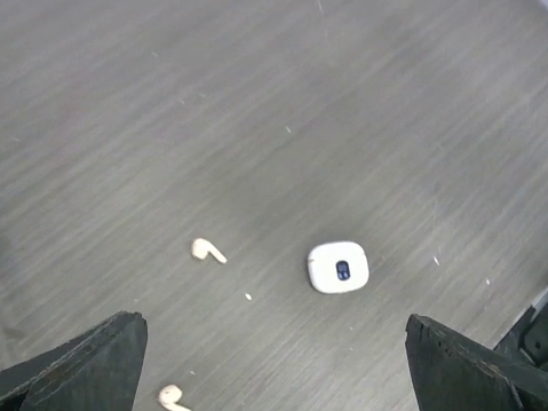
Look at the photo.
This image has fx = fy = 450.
Estimate how far the white charging case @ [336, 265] sits to the left or right of the gripper tips.
A) 1.9 inches to the left B) 1.9 inches to the right
-> B
Is the white earbud @ [201, 247] located on the left relative to the gripper in this image?
A) No B) Yes
-> B
